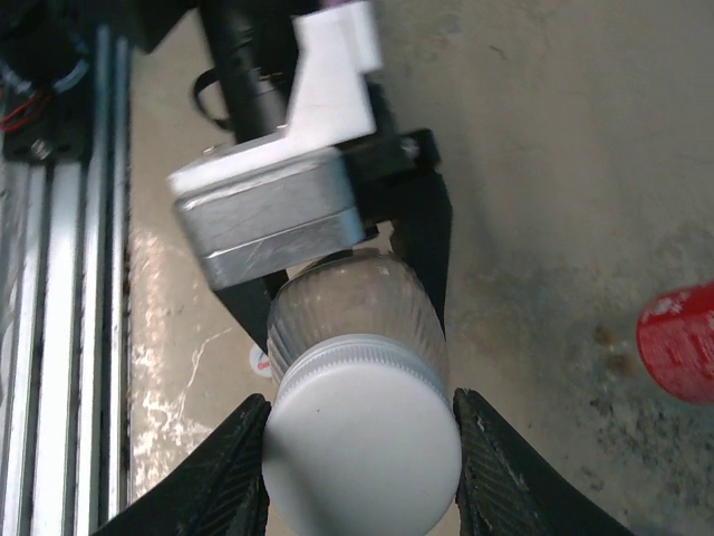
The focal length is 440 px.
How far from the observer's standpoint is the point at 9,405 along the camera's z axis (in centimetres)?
32.8

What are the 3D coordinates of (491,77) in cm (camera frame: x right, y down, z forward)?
(13.8, -19.3, 44.6)

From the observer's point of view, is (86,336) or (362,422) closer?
(362,422)

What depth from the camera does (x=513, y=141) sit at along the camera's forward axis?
1.402ft

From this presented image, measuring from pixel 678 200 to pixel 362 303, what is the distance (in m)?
0.45

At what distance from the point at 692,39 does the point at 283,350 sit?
0.60 meters

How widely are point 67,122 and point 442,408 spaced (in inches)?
17.34

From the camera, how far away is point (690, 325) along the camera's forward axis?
0.23 meters

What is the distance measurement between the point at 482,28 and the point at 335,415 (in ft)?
1.62

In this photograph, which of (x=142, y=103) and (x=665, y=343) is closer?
(x=665, y=343)

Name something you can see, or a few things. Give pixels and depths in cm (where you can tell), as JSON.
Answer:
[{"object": "plain clear ribbed plastic bottle", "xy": [354, 318]}, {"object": "round white plastic screw cap", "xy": [364, 440], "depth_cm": 8.3}]

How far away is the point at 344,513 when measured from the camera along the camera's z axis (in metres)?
0.09

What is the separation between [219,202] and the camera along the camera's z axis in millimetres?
100

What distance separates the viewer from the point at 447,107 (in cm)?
43.2

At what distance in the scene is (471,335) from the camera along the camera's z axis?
1.217 ft

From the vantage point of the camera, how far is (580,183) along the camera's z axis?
42.0 centimetres

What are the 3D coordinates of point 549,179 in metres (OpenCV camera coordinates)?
(0.185, -0.083, 0.419)

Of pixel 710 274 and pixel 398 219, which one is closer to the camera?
pixel 398 219
